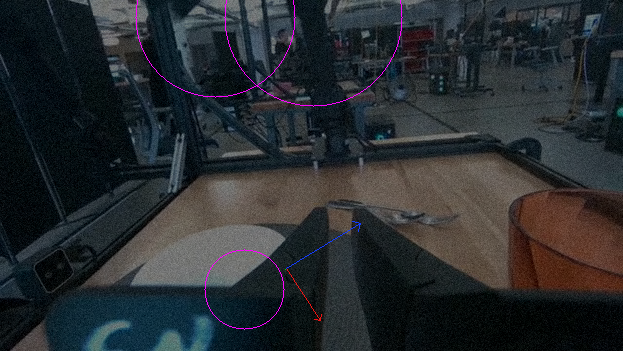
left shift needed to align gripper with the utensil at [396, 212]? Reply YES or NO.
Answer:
NO.
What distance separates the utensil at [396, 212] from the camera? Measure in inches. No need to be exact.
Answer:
21 in.
